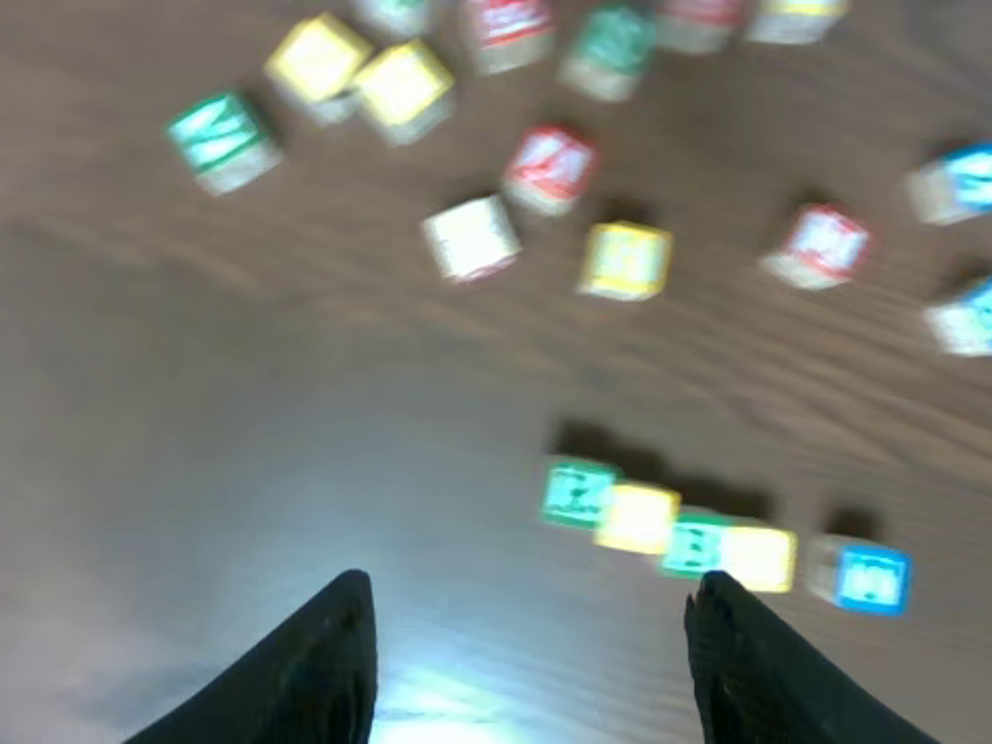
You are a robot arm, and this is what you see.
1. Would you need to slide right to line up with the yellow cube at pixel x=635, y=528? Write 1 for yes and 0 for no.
1
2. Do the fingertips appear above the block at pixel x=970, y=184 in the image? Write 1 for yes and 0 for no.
0.
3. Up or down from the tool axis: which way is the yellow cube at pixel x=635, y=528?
Down.
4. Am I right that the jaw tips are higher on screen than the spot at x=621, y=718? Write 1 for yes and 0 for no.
1.
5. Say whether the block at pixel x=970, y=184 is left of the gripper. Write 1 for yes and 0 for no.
0
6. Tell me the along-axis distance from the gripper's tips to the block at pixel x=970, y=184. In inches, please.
10.8 in.
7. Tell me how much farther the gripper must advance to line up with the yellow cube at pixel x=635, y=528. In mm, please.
185 mm.
